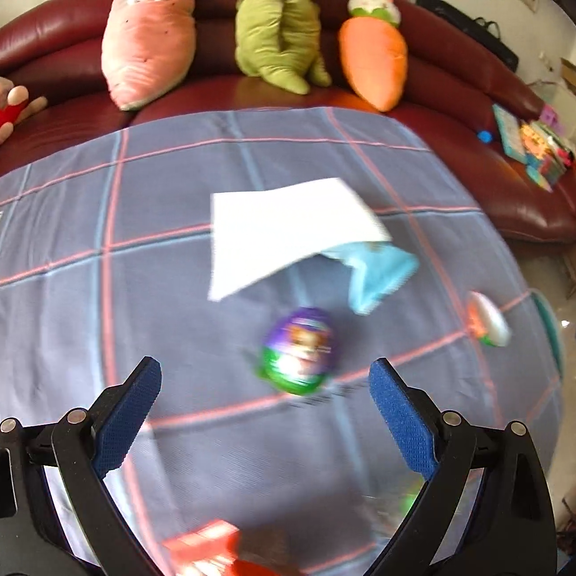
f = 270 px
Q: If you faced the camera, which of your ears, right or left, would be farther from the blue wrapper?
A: right
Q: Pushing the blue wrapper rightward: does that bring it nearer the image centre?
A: no
